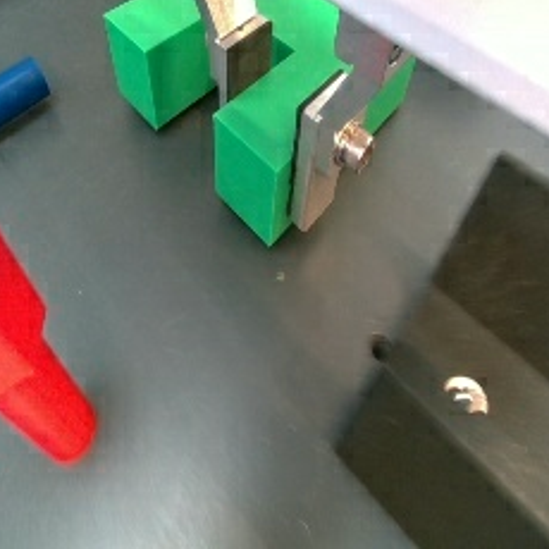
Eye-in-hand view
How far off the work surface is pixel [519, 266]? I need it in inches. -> ~0.8 inches
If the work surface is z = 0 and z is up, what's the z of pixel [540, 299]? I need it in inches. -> ~0.7 inches
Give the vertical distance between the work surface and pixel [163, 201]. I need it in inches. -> ~0.0 inches
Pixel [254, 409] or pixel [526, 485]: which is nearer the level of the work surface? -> Pixel [254, 409]
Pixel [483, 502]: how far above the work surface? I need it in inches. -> ~1.6 inches
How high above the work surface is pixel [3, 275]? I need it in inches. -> ~2.4 inches
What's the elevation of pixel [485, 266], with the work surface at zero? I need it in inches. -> ~0.7 inches
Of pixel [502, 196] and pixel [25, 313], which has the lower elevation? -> Pixel [502, 196]
